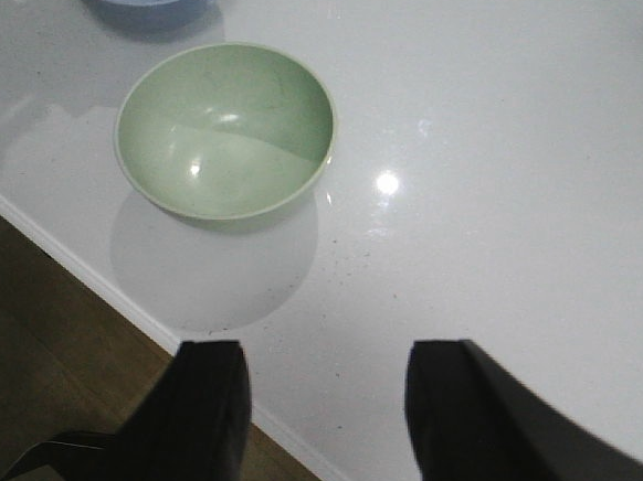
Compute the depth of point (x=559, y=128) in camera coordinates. I'd estimate 40.9 cm.
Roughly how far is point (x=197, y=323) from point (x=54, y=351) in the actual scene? I get 91.3 cm.
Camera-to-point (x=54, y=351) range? Around 110.4 cm.
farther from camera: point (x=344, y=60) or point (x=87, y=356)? That would be point (x=87, y=356).
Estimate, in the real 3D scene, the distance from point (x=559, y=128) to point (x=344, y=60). Just about 17.2 cm.
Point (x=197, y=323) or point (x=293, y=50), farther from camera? Looks like point (x=293, y=50).
